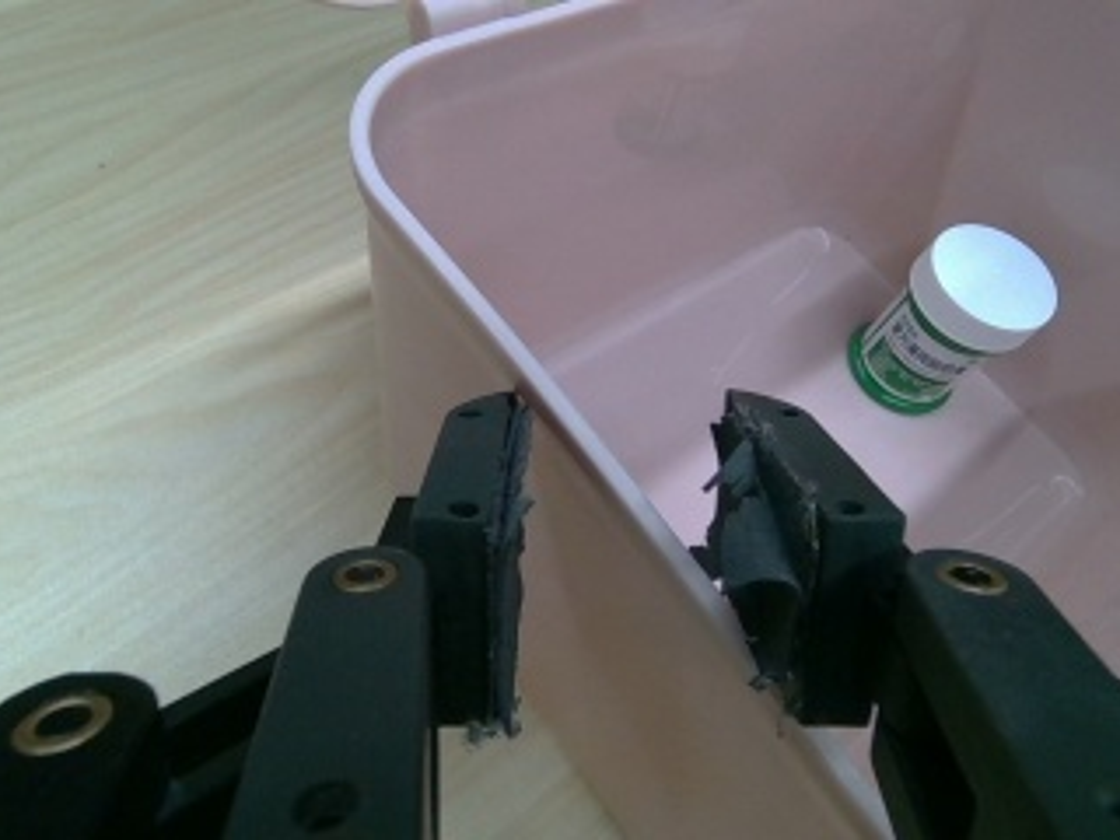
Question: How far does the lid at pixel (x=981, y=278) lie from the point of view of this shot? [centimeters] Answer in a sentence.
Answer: Seen from the camera, the lid at pixel (x=981, y=278) lies at a depth of 22.4 centimetres.

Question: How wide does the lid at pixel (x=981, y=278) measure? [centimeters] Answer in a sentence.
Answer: The span of the lid at pixel (x=981, y=278) from edge to edge is 3.8 centimetres.

